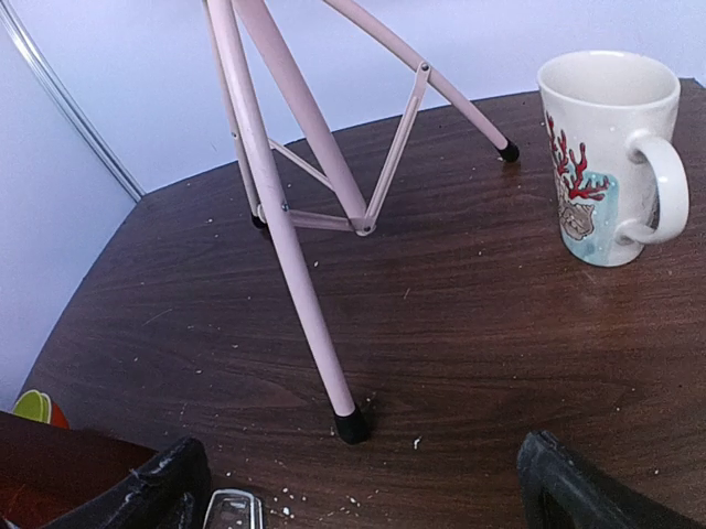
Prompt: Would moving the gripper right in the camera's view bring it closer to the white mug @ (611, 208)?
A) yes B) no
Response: A

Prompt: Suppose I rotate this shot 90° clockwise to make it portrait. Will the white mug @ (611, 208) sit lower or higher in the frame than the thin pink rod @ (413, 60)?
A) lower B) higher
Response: A

